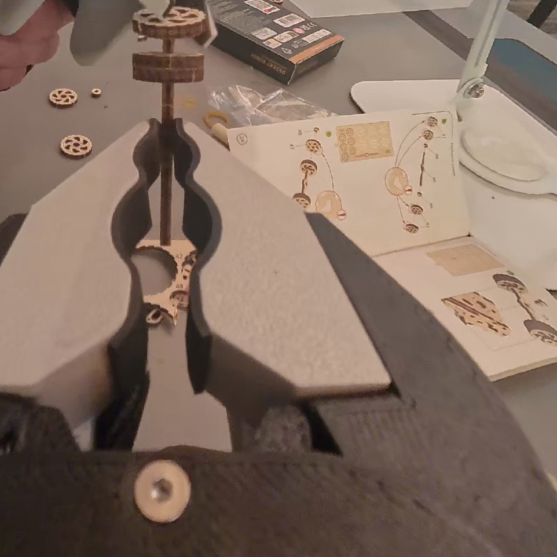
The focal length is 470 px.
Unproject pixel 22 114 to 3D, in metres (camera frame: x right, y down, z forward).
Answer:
(-0.184, -0.116, 0.290)

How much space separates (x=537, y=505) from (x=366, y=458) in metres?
0.018

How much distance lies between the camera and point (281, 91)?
388mm

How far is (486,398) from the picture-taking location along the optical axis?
76 mm

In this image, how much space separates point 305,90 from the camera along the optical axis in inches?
16.20

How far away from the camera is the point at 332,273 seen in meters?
0.088

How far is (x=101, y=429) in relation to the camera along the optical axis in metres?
0.205

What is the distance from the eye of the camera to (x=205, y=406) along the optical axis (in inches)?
8.97

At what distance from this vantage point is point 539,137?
0.451m

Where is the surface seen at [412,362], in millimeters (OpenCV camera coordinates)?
(18, 10, 78)

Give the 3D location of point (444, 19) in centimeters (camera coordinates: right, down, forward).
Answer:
(20.8, -33.3, 59.7)

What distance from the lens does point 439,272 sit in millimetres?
305

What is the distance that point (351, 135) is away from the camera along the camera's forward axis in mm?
290
